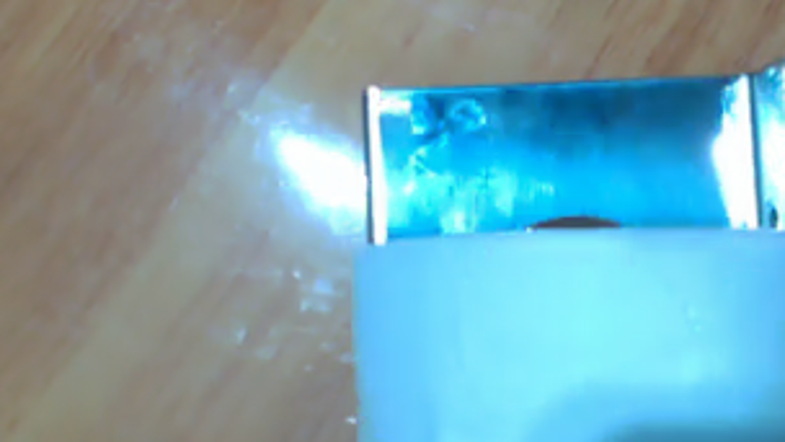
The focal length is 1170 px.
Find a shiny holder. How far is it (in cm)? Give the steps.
Position in the image: (571, 153)
Endpoints: (575, 84), (580, 213)
Apparent size = sqrt((580 - 575)^2 + (213 - 84)^2) = 129 px
Real size ≈ 3.2 cm
Depth = focal length * real size / apparent size = 1170 * 3.2 / 129 = 29.0 cm
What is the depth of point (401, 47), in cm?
29.6
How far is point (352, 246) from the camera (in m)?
0.295
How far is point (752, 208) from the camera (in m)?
0.287
